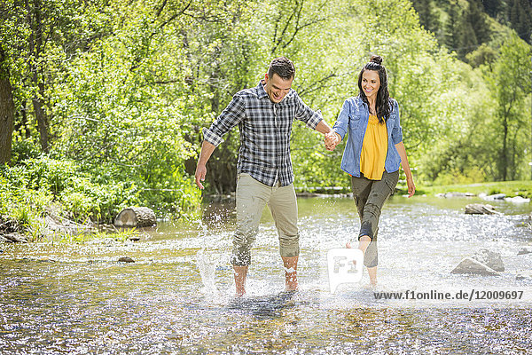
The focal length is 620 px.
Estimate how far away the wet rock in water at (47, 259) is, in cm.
824.2
